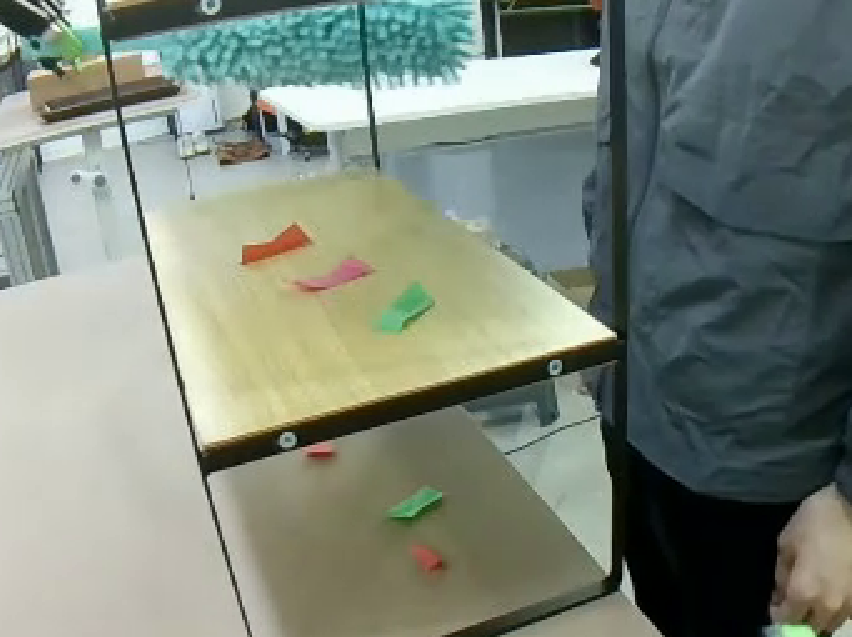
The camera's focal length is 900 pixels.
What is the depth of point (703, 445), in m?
0.621
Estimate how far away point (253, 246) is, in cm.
57.6
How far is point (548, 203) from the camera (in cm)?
320.1
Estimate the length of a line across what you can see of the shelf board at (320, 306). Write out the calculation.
True size ≈ 20.0 cm
Edges: (174, 343), (508, 260)
Size in pixels = √((508 − 174)² + (343 − 260)²) = 344 px
